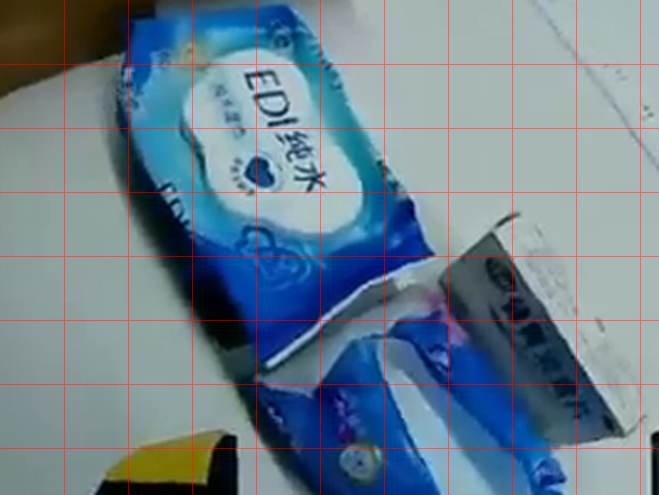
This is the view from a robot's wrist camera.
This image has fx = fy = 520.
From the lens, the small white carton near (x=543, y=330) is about 22 centimetres away.
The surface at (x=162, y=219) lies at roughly 26 centimetres from the camera.
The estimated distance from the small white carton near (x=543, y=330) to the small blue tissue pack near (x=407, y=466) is 9 centimetres.
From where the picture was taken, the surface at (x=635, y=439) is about 26 centimetres away.
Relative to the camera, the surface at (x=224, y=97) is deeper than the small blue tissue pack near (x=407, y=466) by 7 centimetres.
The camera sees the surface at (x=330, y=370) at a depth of 21 centimetres.
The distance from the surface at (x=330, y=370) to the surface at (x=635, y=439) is 20 centimetres.
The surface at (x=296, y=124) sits 25 centimetres from the camera.
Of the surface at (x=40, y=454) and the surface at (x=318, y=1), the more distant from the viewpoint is the surface at (x=318, y=1).
